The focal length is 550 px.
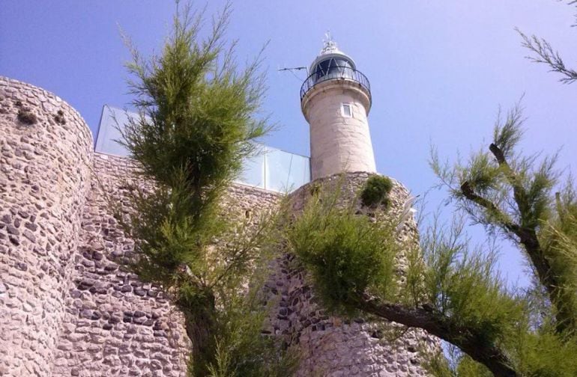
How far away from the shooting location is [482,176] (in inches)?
247

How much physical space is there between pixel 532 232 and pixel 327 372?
9.54ft

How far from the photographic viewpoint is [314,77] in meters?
12.3

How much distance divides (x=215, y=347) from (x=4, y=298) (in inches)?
114

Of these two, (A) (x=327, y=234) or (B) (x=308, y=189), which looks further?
(B) (x=308, y=189)

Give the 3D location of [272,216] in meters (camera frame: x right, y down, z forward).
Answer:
(-0.14, 0.24, 4.71)

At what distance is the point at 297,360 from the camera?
169 inches

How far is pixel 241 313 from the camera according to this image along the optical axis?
4.18 metres

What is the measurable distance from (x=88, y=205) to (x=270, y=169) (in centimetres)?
436

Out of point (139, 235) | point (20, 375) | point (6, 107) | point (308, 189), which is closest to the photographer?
point (139, 235)

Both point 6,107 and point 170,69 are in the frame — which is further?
point 6,107

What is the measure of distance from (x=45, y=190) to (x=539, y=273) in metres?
5.60

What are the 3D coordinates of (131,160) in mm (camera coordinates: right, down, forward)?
(-1408, -252, 4922)

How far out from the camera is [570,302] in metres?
5.21

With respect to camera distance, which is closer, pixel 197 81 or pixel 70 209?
pixel 197 81

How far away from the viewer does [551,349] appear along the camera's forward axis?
4176 millimetres

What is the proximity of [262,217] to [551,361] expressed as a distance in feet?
8.23

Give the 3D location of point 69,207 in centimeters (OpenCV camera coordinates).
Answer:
(-275, 24, 688)

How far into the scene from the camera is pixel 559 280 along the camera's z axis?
550cm

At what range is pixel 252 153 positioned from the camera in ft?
16.8

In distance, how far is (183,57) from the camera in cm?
496

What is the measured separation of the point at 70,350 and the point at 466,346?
447cm

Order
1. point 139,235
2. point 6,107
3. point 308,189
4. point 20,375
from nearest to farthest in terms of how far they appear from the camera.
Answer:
1. point 139,235
2. point 20,375
3. point 6,107
4. point 308,189
